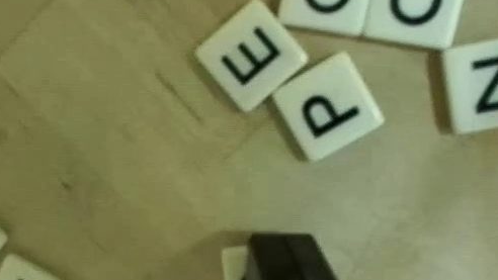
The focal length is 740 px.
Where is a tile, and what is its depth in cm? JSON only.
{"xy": [253, 56], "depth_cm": 16.7}
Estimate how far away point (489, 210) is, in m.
0.168
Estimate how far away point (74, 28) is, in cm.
17.6
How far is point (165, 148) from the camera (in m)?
0.178
